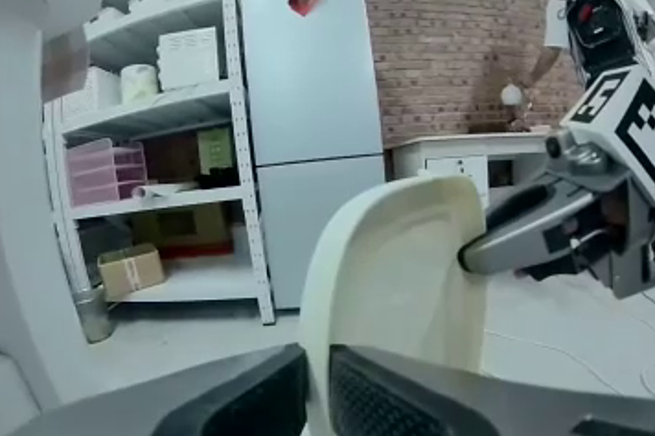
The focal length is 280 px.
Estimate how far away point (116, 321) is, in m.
1.246
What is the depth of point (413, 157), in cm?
129.2
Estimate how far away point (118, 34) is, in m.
1.043
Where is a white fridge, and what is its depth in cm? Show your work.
Location: (308, 67)
Endpoints: (252, 143), (379, 131)
Apparent span = √((379 − 252)² + (143 − 131)²) = 128 px
True span ≈ 51.8 cm
Distance from the camera = focal length × true span ÷ apparent span = 280 × 51.8 ÷ 128 = 113.3 cm
